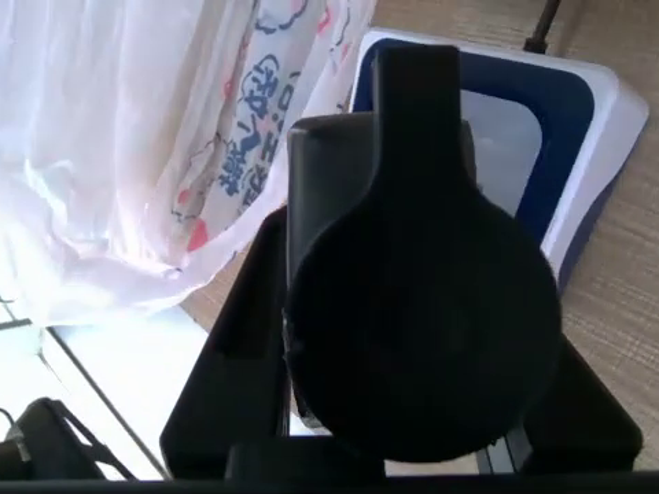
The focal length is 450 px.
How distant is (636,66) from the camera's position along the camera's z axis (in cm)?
17.6

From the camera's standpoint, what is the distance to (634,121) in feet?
0.51

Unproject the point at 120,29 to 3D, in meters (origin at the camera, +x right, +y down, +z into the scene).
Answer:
(-0.144, -0.150, 0.306)

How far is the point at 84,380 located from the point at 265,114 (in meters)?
2.44

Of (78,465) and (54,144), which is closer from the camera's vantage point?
(54,144)

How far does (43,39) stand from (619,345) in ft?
1.15

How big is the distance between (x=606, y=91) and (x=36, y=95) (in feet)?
1.03

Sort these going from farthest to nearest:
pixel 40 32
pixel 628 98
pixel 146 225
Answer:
1. pixel 146 225
2. pixel 40 32
3. pixel 628 98

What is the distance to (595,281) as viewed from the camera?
191 millimetres

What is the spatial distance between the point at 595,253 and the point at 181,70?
0.30 meters

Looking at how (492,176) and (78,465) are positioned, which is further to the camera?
(78,465)

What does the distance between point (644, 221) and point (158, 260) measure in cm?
31.3

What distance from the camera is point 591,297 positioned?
0.19 meters

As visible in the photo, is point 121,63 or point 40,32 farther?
point 121,63

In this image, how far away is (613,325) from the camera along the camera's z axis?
0.617 ft

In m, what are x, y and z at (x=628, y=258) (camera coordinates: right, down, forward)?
(0.122, 0.005, 0.183)

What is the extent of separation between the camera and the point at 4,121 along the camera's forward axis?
0.889 feet

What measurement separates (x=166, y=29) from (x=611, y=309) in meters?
0.32

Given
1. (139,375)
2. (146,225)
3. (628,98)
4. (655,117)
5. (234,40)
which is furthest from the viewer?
(139,375)

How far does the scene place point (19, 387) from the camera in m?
2.40

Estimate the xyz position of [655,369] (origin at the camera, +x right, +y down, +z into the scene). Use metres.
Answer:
(0.131, 0.049, 0.180)

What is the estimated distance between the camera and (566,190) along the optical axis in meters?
0.14

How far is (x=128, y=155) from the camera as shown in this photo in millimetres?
357
